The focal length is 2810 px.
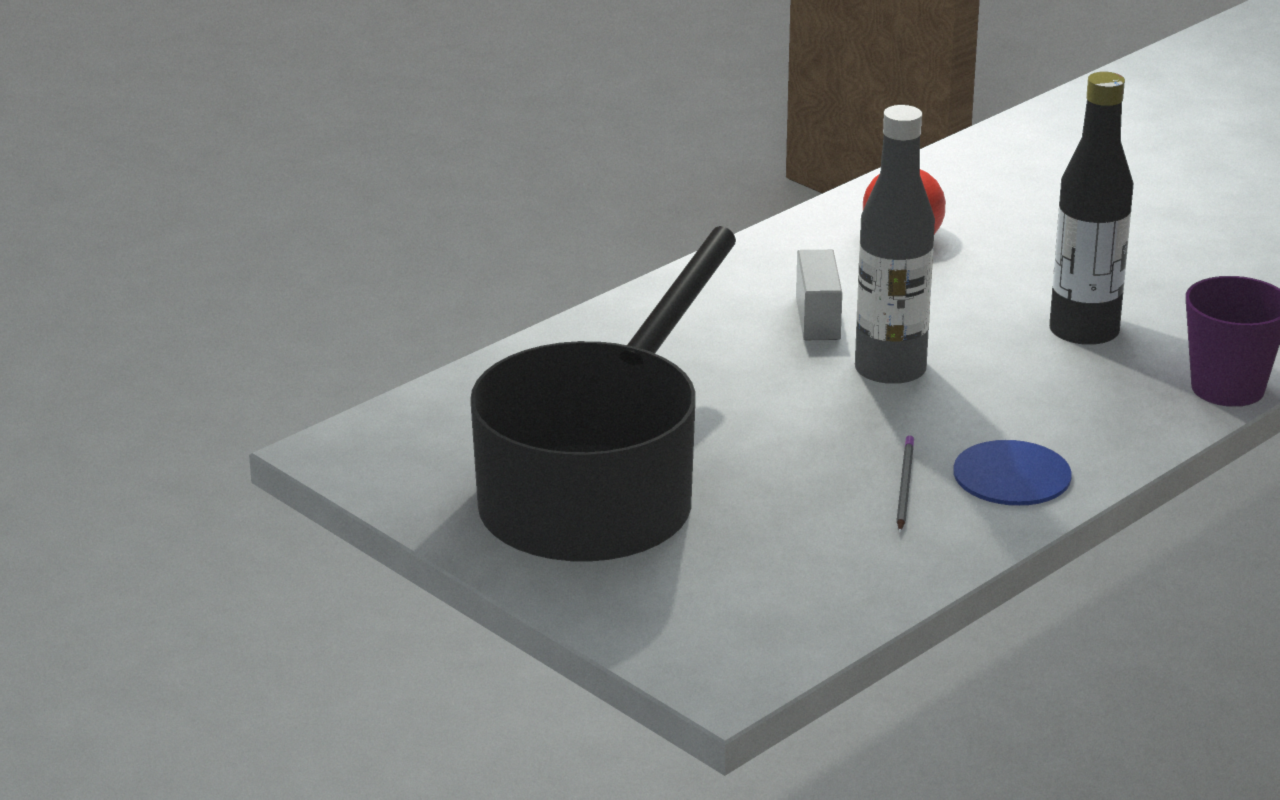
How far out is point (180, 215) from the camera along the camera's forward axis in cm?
410.2

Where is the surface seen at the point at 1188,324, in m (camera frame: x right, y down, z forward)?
(0.445, -0.061, 2.277)

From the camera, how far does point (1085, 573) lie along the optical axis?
328.5 centimetres

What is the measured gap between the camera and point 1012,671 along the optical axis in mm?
3117

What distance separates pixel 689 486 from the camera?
83.87 inches

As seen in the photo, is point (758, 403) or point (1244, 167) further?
point (1244, 167)

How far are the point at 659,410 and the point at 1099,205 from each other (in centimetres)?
41.9

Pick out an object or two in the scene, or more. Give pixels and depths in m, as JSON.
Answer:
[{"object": "coaster", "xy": [1012, 472], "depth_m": 2.192}]

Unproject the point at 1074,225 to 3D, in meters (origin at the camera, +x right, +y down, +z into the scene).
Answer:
(0.360, -0.145, 2.328)

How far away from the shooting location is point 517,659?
10.299 feet

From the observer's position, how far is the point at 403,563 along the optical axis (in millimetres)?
2118

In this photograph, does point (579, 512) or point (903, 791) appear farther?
point (903, 791)

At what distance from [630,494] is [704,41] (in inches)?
105.19

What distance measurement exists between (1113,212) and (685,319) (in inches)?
14.79

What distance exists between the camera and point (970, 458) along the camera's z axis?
7.250ft

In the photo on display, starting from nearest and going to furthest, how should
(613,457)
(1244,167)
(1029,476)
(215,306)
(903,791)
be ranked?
1. (613,457)
2. (1029,476)
3. (1244,167)
4. (903,791)
5. (215,306)

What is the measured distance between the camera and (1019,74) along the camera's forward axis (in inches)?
178.54

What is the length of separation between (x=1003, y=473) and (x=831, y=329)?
25.2 centimetres
